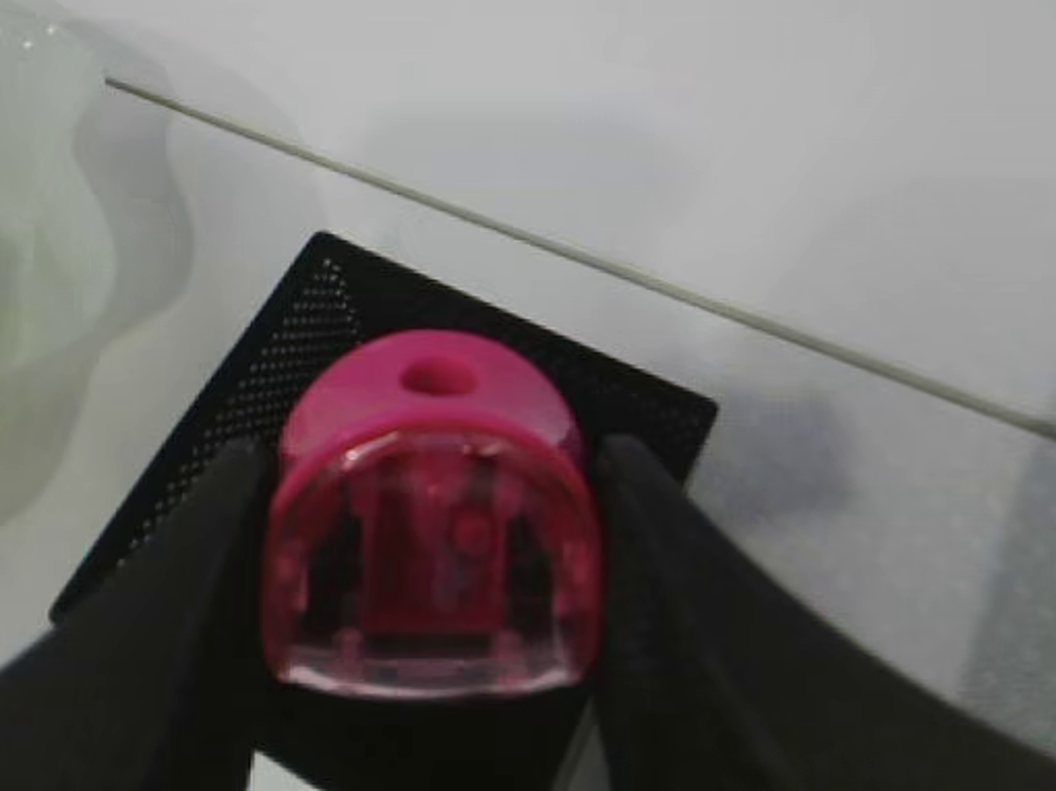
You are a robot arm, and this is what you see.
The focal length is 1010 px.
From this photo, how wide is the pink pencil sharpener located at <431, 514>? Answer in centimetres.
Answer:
3.2 centimetres
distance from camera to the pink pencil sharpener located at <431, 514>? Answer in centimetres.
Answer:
9.7 centimetres
